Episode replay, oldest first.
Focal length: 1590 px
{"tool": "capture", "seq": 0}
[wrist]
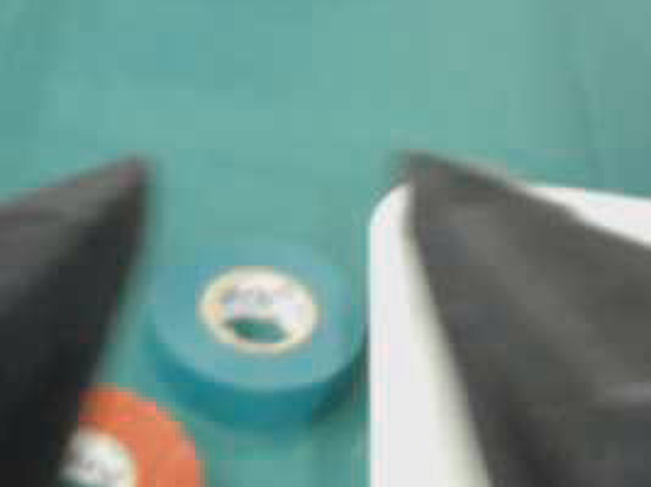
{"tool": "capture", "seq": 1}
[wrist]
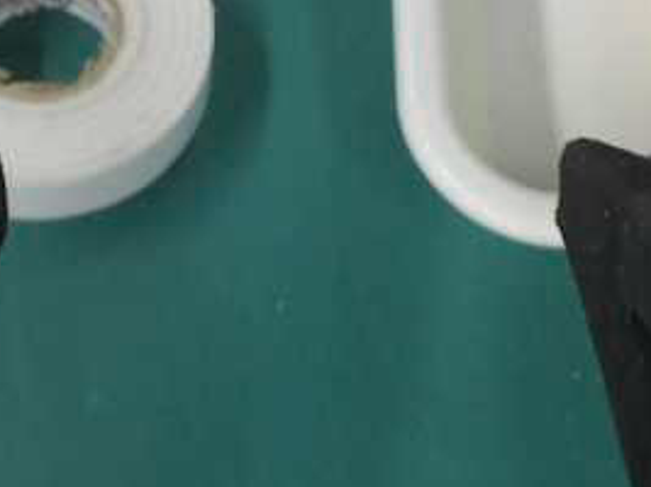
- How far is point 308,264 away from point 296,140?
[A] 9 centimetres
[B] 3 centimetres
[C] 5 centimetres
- B
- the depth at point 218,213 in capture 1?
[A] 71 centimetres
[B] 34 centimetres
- B
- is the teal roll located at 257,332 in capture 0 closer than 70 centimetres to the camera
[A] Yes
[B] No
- A
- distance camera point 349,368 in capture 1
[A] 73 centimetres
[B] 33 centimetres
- B
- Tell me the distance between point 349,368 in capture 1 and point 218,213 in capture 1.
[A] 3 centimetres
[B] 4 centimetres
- B
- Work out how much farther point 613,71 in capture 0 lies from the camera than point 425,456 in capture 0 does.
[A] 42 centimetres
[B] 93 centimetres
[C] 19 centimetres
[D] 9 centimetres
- C
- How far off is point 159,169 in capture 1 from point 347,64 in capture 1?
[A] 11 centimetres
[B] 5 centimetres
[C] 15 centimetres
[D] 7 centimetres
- B
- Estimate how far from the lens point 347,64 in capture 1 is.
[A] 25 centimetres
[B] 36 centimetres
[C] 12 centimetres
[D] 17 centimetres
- B
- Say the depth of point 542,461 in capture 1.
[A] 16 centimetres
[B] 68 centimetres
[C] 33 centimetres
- C
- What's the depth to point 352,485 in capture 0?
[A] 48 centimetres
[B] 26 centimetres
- A
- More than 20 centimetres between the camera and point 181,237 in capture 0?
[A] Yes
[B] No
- A
